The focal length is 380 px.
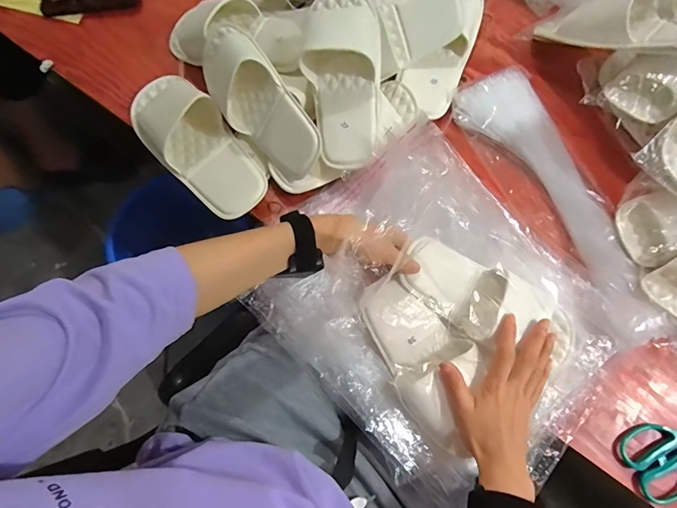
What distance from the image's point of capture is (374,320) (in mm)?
463

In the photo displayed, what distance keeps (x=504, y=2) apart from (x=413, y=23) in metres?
0.213

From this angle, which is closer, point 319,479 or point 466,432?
point 319,479

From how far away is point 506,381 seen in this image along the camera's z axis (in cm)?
40.4

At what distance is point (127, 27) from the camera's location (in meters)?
0.703

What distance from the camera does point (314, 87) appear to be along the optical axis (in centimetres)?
54.1

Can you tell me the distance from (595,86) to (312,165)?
448 mm

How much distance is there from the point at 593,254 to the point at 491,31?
402 millimetres

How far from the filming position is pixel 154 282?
0.303m

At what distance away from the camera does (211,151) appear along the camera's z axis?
22.24 inches

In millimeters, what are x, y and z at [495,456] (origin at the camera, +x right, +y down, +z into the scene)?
(161, 208, 368)

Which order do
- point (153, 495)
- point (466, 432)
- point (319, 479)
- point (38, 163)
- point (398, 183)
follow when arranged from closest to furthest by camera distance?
point (153, 495) → point (319, 479) → point (466, 432) → point (398, 183) → point (38, 163)

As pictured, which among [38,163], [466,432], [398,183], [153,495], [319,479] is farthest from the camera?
[38,163]

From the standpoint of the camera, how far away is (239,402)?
16.91 inches

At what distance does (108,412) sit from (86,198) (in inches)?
25.88

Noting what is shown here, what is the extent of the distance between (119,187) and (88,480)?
1.193 metres

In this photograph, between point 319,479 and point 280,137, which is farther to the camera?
point 280,137

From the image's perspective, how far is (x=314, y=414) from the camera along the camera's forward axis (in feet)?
1.422

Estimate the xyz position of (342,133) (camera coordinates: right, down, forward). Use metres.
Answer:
(0.007, -0.158, 0.523)

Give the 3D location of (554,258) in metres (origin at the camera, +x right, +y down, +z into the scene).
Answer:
(0.287, 0.008, 0.497)

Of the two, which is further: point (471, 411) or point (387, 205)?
point (387, 205)

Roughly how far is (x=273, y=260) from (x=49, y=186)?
3.559 feet

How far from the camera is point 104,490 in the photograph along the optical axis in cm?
23.8
